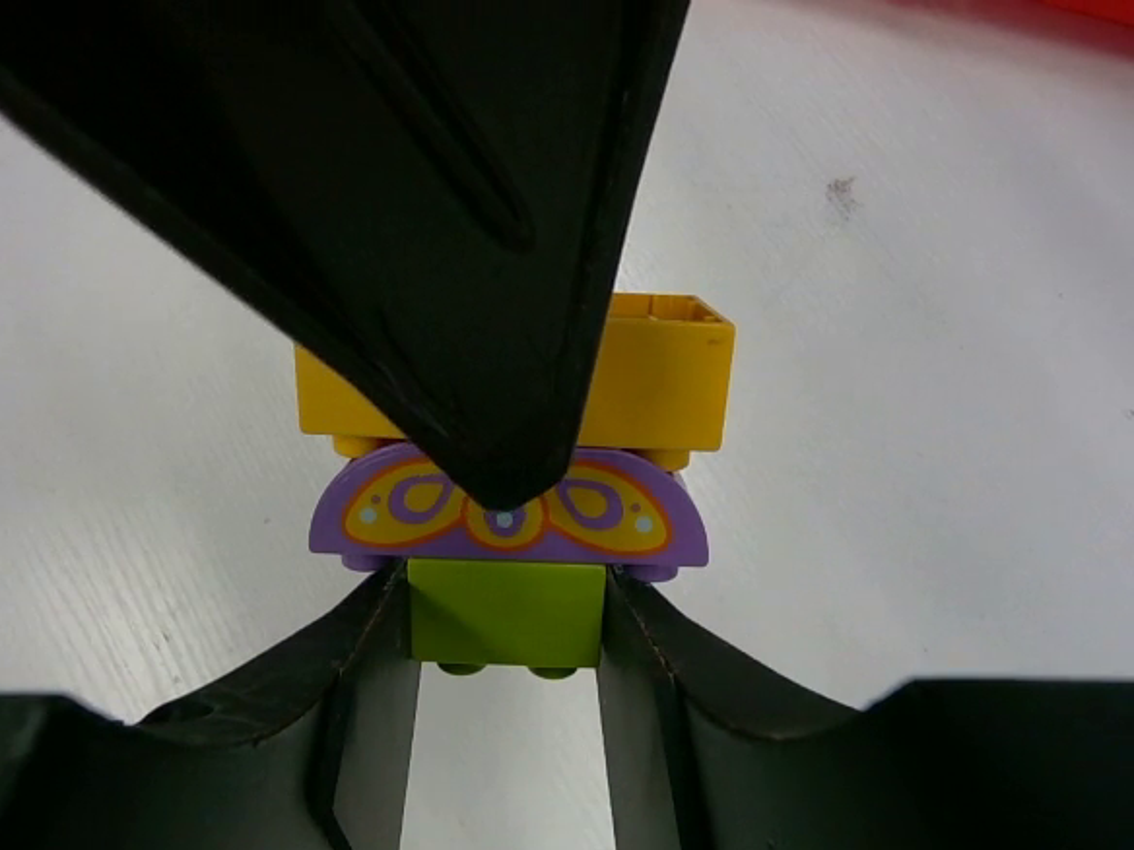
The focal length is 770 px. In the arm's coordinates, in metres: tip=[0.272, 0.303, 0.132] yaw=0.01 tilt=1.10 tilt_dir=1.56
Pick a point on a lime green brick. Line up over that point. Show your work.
Lime green brick: pixel (480, 612)
Going straight down, the gripper lands at: (506, 569)
Gap right in the picture ≈ -0.005 m
Gap up in the picture ≈ -0.010 m
Picture right, in the arm's axes = (cos(yaw), sin(yaw)) = (cos(0.01), sin(0.01)) = (1.000, 0.010)
Picture up, in the arm's axes = (-sin(yaw), cos(yaw)) = (-0.010, 1.000)
Move = gap right · picture right + gap up · picture up = -0.005 · (1.000, 0.010) + (-0.010) · (-0.010, 1.000) = (-0.005, -0.010) m
Target = tip + move = (0.272, 0.303) + (-0.005, -0.010) = (0.267, 0.293) m
Length of the move = √((-0.005)² + (-0.010)²) = 0.011 m
Already lined up (within 0.02 m)? 0.011 < 0.02, so yes
